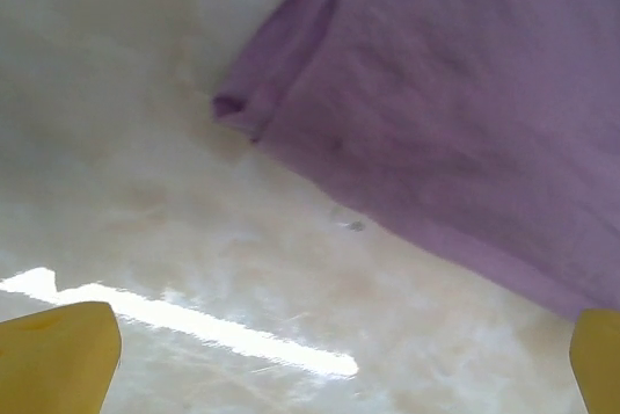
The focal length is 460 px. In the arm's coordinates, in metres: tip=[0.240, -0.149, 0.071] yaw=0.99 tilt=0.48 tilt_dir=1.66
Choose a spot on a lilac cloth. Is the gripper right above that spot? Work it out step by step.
Lilac cloth: pixel (501, 88)
Going straight down, the gripper lands at: (276, 239)
Offset right in the picture ≈ 0.084 m
Offset up in the picture ≈ 0.048 m
Picture right, in the arm's axes = (cos(yaw), sin(yaw)) = (cos(0.99), sin(0.99)) = (0.549, 0.836)
Picture up, in the arm's axes = (-sin(yaw), cos(yaw)) = (-0.836, 0.549)
Move = offset right * picture right + offset up * picture up = 0.084 * (0.549, 0.836) + 0.048 * (-0.836, 0.549) = (0.006, 0.097) m
Goal = tip + move = (0.240, -0.149) + (0.006, 0.097) = (0.246, -0.052) m
Length of the move = sqrt(0.006^2 + 0.097^2) = 0.097 m
Lined up (within 0.02 m)? 0.097 >= 0.02, so no
